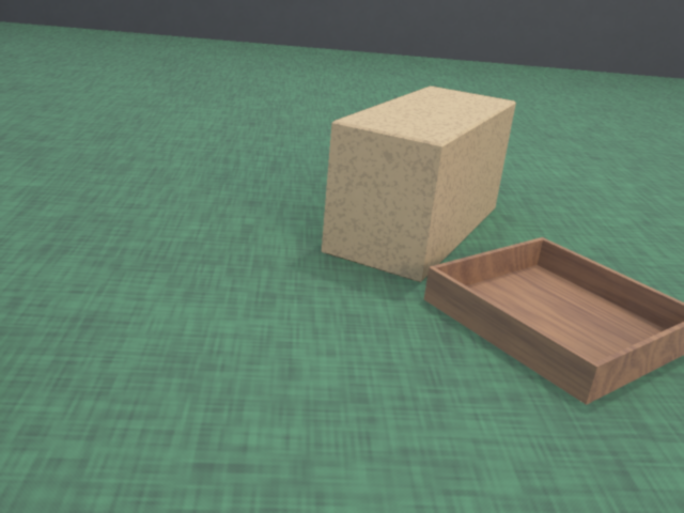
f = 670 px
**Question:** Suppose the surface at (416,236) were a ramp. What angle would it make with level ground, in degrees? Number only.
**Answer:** 90

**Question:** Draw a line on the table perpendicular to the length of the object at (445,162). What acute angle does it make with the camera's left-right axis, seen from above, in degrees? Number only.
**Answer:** 25

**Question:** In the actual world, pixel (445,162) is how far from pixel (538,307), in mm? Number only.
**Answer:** 60

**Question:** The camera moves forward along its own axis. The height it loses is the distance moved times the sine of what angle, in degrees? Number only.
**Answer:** 25

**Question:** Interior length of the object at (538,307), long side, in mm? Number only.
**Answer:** 64

